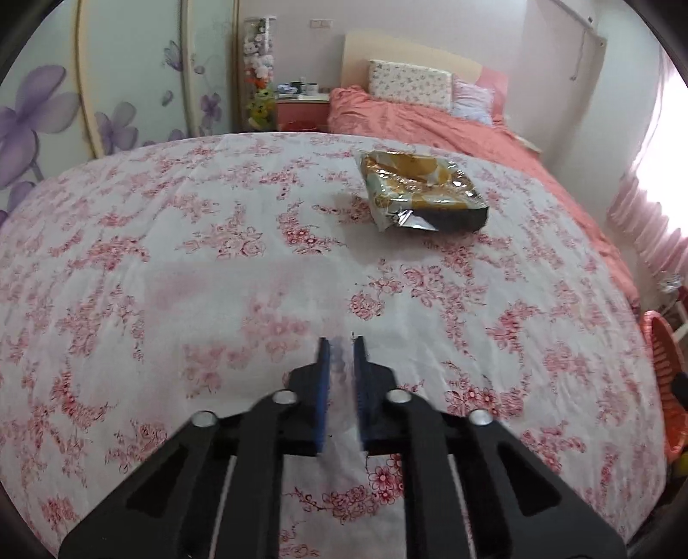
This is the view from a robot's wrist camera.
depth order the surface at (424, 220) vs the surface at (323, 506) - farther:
the surface at (424, 220)
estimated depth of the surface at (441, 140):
1.195 meters
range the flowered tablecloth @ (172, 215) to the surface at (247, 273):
0.113 meters
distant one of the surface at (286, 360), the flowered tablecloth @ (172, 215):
the flowered tablecloth @ (172, 215)
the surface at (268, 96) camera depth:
1.701 meters
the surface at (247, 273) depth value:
0.168 meters
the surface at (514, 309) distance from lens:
0.172 meters
